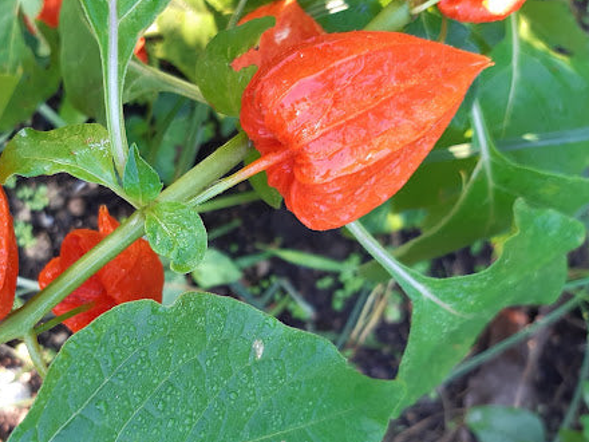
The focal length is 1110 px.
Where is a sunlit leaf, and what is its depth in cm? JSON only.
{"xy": [60, 154], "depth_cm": 23.6}
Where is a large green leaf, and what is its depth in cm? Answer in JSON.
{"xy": [485, 293], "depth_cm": 28.9}
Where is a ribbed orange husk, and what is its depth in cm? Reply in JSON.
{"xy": [352, 117], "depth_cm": 23.2}
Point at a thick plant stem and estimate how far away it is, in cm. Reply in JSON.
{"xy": [15, 319], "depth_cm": 24.6}
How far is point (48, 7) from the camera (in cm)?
36.9
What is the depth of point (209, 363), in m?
0.239
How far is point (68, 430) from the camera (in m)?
0.241
